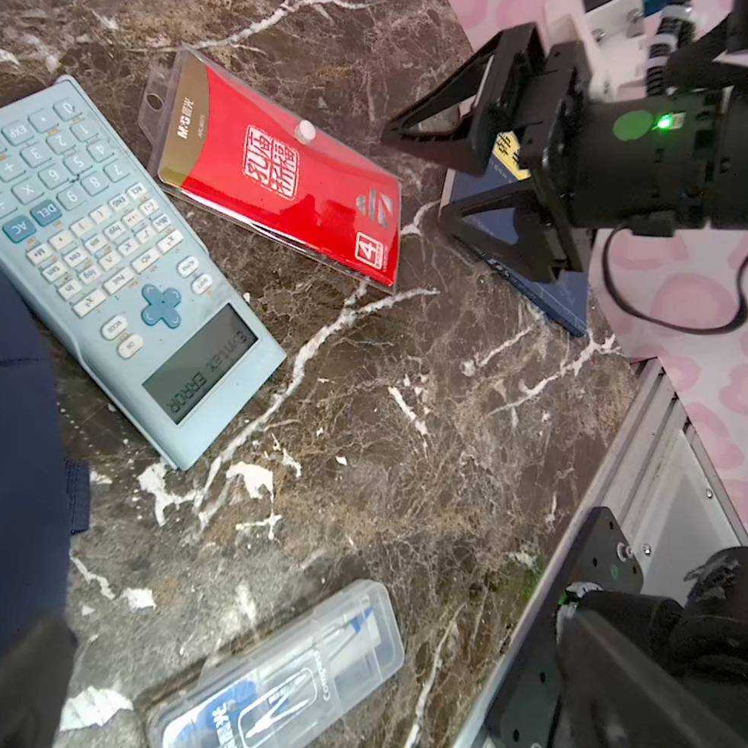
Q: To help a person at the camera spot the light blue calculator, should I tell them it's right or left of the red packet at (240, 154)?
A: left
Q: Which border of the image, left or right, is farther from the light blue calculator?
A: right
